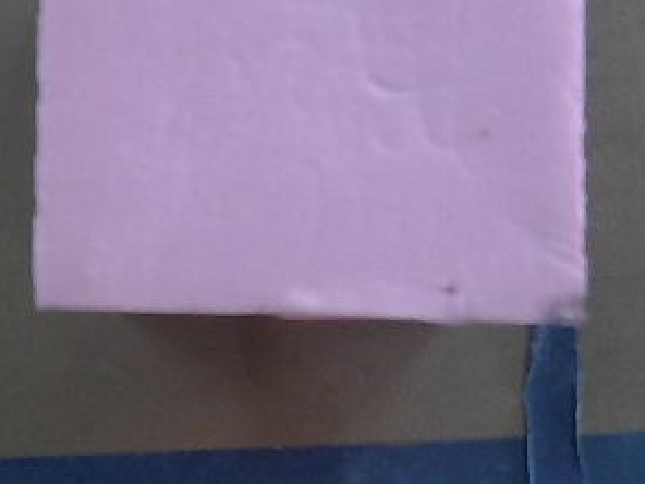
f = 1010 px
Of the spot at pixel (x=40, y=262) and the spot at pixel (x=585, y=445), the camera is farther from the spot at pixel (x=585, y=445).
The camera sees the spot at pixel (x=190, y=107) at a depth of 11.3 cm.
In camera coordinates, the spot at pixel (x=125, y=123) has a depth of 11.2 cm.
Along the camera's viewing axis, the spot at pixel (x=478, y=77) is 11.6 cm out.
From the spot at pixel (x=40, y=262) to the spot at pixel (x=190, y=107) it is 2.4 cm.
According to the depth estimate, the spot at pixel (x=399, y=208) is 11.5 cm from the camera.
